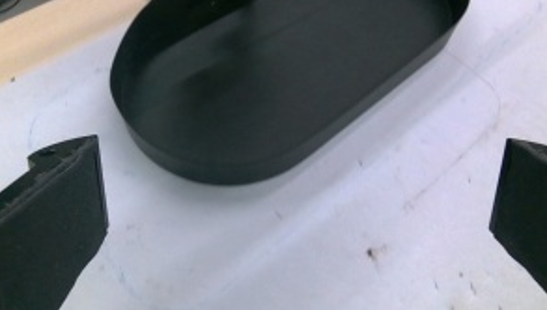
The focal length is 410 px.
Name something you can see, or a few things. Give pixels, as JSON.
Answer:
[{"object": "tray", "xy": [170, 152]}]

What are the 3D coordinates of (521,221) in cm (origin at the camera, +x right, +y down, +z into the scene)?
(5.4, 1.4, 9.1)

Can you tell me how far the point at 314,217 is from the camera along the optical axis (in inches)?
9.71

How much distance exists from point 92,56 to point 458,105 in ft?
0.886

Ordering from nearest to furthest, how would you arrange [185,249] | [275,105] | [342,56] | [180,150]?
[185,249] → [180,150] → [275,105] → [342,56]

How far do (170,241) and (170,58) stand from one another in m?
0.135

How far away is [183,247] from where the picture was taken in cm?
23.2

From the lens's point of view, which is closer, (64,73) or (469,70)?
(64,73)

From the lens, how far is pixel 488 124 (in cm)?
29.0

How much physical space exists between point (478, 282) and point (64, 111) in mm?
278

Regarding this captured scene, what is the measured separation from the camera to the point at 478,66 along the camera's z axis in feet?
1.037

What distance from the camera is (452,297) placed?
23.2 cm

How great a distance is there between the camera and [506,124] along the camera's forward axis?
29.2cm

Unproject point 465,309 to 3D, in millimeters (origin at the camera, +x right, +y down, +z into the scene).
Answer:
(105, 84, 230)

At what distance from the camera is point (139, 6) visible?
0.343 m

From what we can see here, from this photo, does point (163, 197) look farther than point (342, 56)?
No

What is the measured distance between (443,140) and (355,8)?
0.436 feet

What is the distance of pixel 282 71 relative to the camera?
0.966ft
